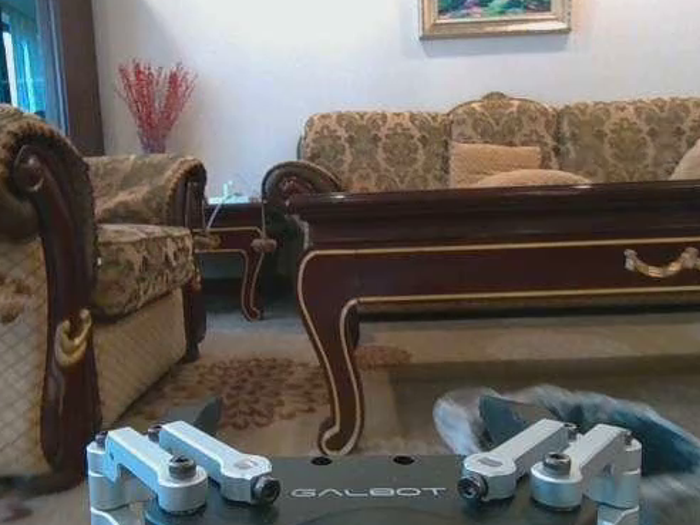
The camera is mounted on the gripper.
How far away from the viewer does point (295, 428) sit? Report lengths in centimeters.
approx. 124 centimeters

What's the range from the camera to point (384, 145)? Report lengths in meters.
approx. 2.85 meters

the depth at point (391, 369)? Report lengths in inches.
approx. 66 inches

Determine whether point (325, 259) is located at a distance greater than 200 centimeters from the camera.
no

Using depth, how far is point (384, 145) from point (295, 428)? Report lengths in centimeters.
approx. 189 centimeters

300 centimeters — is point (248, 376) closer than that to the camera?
yes

